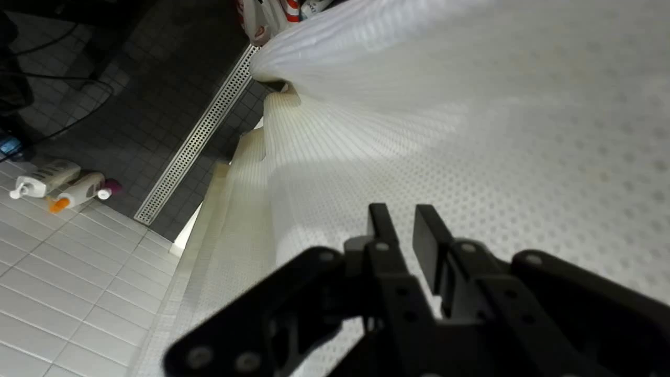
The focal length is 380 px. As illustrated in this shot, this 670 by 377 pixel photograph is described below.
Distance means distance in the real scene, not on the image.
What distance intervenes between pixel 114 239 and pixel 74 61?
25.11 inches

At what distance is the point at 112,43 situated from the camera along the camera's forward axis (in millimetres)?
1314

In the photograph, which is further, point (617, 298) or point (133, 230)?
point (133, 230)

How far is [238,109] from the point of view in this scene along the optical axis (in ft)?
4.747

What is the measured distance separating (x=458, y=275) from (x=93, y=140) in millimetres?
1622

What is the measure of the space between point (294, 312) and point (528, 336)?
0.054 metres

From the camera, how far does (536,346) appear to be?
7.6cm

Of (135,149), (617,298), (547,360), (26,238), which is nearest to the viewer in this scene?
(547,360)

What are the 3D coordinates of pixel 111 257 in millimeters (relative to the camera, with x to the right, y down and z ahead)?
(-771, 238, 1326)

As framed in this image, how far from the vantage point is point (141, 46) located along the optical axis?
1.327m

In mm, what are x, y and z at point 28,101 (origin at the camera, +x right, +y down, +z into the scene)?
(-1086, -308, 1359)

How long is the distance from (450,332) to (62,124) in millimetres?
1685

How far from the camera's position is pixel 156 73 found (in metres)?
1.364

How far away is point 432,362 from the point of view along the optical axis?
7.1cm

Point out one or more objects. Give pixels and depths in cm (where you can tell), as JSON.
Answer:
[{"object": "curtain", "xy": [523, 172]}, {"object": "floor drain", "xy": [198, 136], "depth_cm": 145.9}]

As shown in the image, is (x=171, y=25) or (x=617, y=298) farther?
(x=171, y=25)

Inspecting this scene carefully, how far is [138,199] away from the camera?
1523mm

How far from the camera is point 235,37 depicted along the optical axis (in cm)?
135.8
